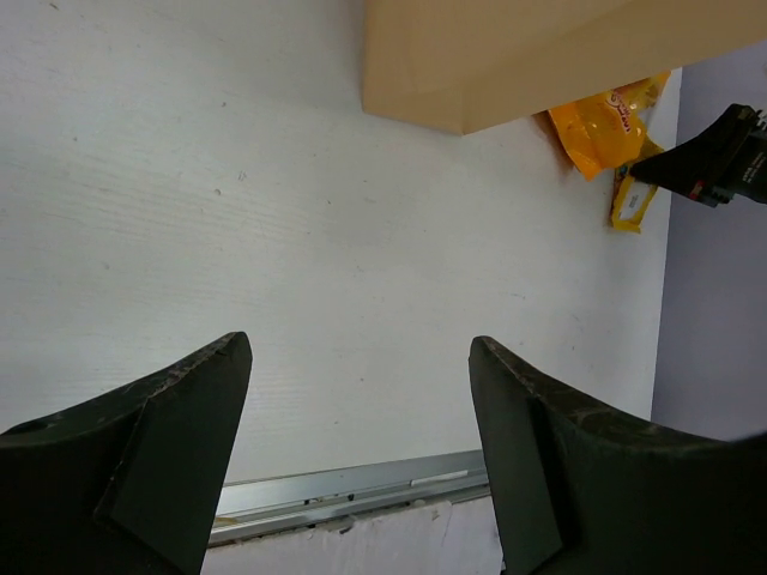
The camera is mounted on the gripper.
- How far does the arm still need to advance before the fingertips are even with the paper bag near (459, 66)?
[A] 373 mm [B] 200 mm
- B
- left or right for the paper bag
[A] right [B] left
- A
